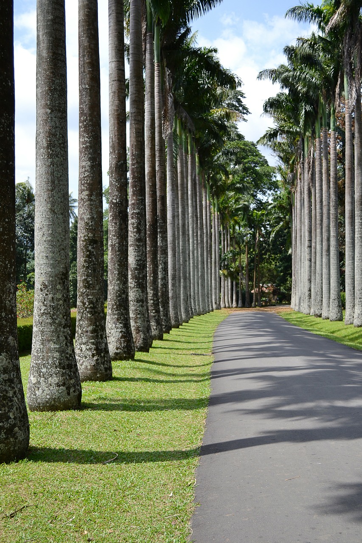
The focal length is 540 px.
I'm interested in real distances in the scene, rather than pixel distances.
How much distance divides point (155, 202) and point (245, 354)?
6.77 m

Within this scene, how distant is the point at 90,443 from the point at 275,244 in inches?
2823

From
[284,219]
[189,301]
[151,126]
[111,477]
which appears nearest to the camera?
[111,477]

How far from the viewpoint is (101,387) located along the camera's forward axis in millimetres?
10359

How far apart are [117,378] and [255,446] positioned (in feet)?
17.4

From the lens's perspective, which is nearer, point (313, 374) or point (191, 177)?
point (313, 374)

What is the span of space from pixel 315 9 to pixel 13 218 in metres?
29.3

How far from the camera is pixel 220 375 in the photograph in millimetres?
12406

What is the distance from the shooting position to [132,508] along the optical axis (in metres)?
4.87

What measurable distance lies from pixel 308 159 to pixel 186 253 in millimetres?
16063

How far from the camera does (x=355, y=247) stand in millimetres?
25922

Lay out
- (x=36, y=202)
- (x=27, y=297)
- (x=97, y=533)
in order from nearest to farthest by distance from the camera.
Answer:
(x=97, y=533) < (x=36, y=202) < (x=27, y=297)

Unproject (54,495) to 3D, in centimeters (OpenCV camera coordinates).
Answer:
(-119, 211, 508)

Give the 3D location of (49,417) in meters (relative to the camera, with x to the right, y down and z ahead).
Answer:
(-1.92, 2.12, 7.85)

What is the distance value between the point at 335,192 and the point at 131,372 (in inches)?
856

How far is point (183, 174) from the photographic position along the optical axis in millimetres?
32188

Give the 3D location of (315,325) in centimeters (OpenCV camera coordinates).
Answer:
(768, 307, 3089)

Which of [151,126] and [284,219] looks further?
[284,219]

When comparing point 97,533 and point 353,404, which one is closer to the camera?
point 97,533

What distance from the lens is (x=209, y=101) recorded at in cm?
3150

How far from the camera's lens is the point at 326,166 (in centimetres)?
3334

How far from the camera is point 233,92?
4341cm

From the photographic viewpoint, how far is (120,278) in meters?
13.5
